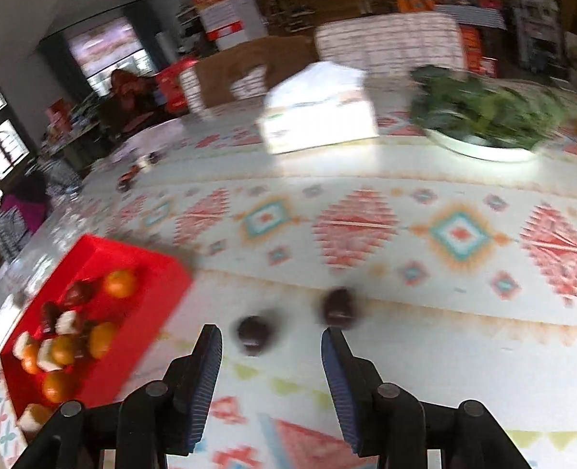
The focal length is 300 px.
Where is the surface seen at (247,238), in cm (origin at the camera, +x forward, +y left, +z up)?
(28.1, 3.9, -0.4)

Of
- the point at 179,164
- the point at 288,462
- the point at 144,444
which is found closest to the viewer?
the point at 144,444

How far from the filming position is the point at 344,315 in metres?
0.175

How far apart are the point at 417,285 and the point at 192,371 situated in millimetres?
161

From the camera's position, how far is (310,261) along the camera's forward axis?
23.6cm

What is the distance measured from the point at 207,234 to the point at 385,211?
0.595ft

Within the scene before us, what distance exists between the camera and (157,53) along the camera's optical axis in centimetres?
525.7

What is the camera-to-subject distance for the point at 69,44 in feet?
11.575

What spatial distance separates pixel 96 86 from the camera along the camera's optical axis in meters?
4.268

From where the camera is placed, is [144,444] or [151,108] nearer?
[144,444]

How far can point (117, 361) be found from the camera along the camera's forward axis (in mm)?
188

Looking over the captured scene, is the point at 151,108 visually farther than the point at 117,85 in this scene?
Yes

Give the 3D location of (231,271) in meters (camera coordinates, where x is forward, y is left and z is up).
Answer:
(0.256, 0.051, -0.032)

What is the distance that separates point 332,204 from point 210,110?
58.6cm

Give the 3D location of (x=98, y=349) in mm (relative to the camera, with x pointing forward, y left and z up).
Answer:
(195, 157, -93)

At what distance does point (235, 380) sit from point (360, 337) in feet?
0.287

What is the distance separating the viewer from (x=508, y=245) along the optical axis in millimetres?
183

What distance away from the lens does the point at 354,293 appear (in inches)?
7.93

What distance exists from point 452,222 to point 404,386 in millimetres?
139

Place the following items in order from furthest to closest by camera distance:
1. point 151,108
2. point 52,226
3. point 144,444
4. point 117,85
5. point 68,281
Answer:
point 151,108, point 117,85, point 52,226, point 68,281, point 144,444

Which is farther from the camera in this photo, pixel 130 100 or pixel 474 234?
pixel 130 100

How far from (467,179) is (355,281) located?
0.160 meters

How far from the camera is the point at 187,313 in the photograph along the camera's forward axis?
0.771 feet
